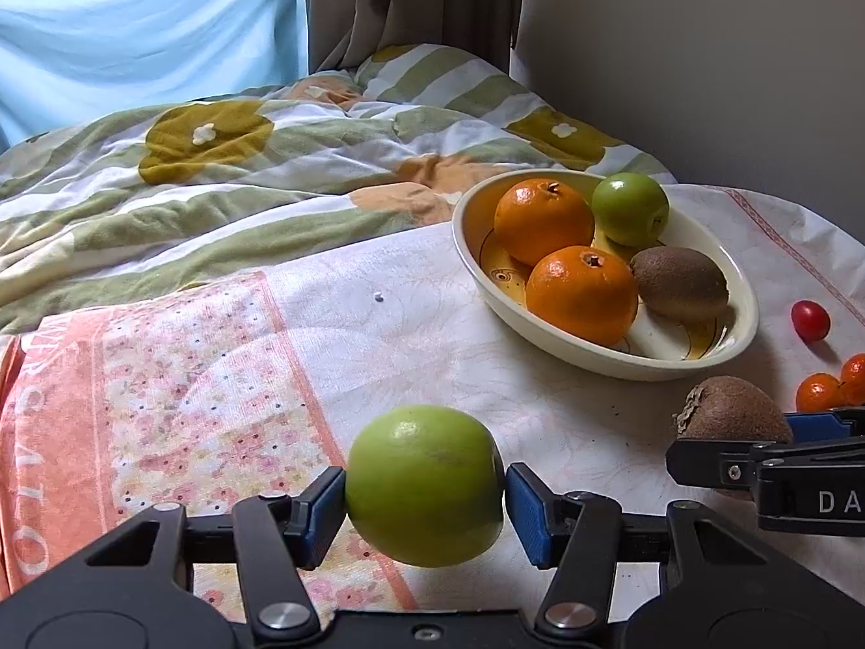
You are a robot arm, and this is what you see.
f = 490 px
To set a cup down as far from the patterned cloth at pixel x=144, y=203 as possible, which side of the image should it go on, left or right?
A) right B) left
A
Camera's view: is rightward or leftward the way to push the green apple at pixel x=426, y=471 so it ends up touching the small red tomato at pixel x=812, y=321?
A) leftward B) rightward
B
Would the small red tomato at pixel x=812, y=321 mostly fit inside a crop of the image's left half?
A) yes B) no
B
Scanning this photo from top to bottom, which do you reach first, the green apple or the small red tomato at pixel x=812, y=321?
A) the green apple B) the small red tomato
B
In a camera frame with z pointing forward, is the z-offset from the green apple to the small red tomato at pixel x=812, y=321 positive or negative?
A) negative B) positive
B
